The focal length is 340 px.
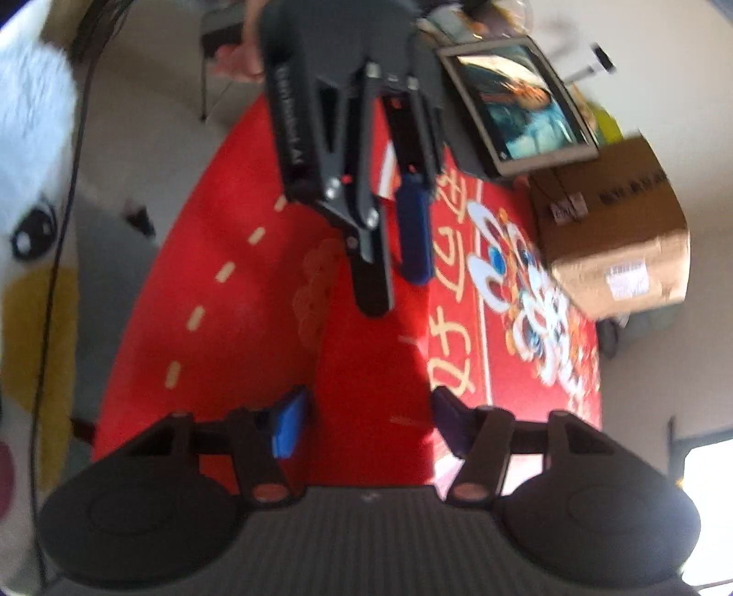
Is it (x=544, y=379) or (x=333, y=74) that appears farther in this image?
(x=544, y=379)

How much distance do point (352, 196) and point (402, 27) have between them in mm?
104

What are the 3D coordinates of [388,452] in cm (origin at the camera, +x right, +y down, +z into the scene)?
(0.8, 5.9, 13.8)

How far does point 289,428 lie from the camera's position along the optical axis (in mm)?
113

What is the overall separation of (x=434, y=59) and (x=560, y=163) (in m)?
0.325

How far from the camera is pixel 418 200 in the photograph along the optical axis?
169 millimetres

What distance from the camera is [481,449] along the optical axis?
7.4 cm

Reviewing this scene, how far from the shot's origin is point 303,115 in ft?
0.303

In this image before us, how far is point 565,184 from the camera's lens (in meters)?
0.470

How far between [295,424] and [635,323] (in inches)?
58.35

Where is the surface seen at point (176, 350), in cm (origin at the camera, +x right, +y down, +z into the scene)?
(-8.6, 1.5, 13.3)

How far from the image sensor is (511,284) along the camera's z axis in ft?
1.236

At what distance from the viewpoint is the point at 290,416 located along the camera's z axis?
0.116 metres

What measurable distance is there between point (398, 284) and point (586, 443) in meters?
0.131

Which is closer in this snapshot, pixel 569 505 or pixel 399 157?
pixel 569 505

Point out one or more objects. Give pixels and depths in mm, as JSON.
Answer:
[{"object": "cardboard box", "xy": [614, 239], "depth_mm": 394}, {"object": "tablet", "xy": [518, 101], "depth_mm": 388}, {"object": "bag", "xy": [367, 367], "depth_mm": 159}]

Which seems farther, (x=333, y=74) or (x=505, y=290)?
(x=505, y=290)

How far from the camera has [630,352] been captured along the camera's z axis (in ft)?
3.783
